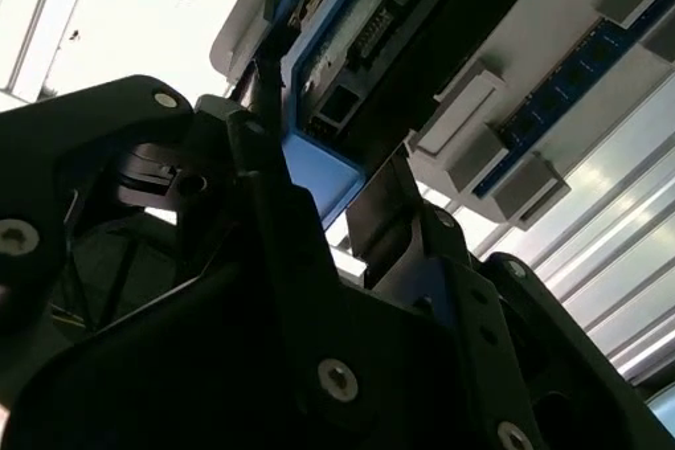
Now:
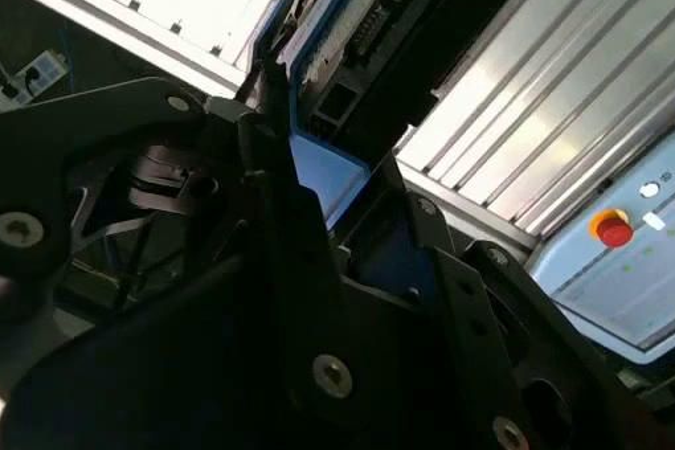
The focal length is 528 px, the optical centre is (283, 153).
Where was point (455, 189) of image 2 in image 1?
hidden
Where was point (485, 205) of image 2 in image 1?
hidden
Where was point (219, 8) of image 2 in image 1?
hidden
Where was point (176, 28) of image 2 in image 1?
hidden
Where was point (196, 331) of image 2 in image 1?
on the gripper
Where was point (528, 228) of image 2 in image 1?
hidden
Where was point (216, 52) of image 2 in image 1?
hidden
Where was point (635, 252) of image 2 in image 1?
out of view
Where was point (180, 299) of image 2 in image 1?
on the gripper
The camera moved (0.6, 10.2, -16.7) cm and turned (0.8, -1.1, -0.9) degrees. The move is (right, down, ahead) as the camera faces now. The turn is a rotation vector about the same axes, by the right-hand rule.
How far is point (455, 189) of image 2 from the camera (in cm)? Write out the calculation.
Same point in image 1: hidden, so can't triangulate
Depth ≈ 54.4 cm
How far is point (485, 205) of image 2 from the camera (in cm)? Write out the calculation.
Same point in image 1: hidden, so can't triangulate
Depth ≈ 55.3 cm
